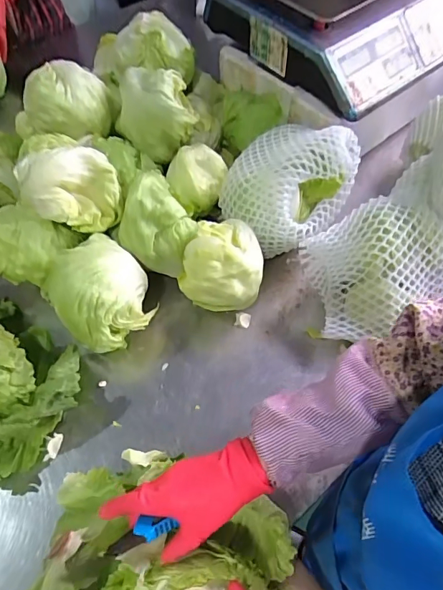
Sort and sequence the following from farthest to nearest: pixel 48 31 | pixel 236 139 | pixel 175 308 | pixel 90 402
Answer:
pixel 48 31, pixel 236 139, pixel 175 308, pixel 90 402

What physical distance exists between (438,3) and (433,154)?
0.365m

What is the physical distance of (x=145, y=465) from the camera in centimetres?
50.7

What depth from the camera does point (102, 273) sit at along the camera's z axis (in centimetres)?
55.1

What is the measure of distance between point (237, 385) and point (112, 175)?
323 mm

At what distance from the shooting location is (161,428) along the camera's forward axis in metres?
0.540

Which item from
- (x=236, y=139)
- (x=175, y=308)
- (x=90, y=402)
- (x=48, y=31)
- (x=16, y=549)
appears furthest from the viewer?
(x=48, y=31)

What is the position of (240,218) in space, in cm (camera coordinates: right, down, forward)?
(3.1, -10.2, 65.5)

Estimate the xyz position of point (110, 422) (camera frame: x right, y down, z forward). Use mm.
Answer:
(-143, 173, 551)

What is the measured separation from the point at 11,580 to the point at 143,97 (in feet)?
2.137

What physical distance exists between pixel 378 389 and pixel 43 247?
0.482 meters

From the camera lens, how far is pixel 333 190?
668mm

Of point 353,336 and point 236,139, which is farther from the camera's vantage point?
point 236,139

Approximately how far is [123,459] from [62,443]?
8.4 centimetres

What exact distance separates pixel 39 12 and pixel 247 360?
0.939 metres

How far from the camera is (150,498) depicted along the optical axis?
14.21 inches

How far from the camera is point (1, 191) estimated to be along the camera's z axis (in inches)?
29.44

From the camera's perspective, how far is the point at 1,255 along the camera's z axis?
2.049 feet

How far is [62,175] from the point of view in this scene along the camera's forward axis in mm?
579

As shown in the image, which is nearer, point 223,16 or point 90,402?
point 90,402

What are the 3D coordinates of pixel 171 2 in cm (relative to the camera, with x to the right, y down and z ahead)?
(-12.4, -77.0, 133.6)

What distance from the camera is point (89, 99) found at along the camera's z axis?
0.687 meters

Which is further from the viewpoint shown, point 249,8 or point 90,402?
point 249,8
